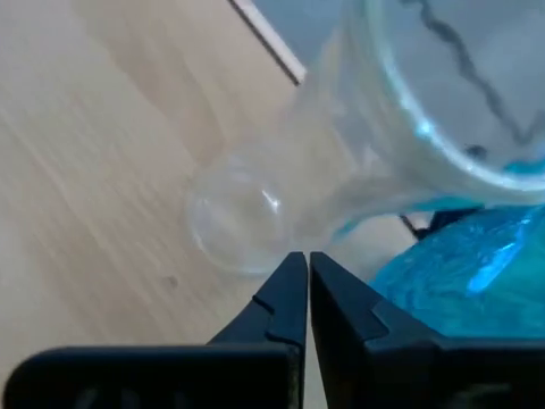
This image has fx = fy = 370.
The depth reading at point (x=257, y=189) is 0.188 m.
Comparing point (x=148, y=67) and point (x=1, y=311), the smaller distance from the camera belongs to point (x=1, y=311).
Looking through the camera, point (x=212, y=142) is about 0.186 m away.
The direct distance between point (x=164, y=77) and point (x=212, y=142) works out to 0.041 m.
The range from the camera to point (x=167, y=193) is 0.175 m.
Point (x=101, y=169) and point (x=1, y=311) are 0.070 m apart.
